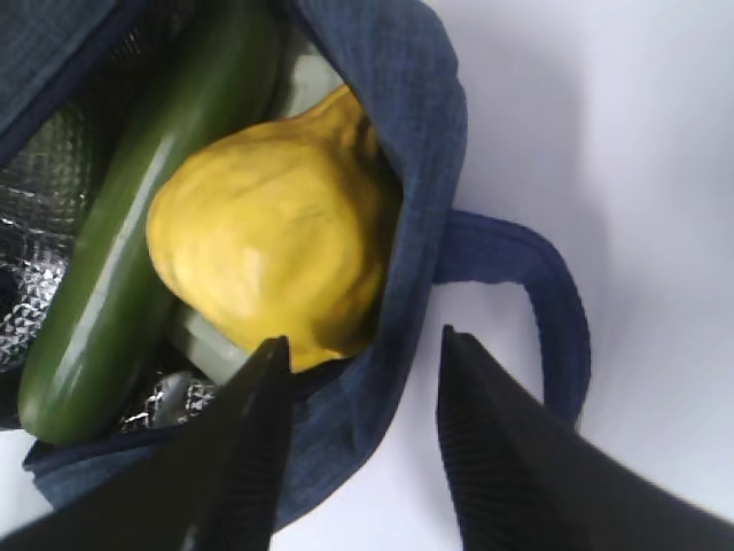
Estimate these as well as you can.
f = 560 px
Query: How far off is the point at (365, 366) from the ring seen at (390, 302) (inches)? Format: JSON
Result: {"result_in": null}
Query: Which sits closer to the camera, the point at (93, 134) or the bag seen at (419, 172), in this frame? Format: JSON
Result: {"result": "bag seen at (419, 172)"}
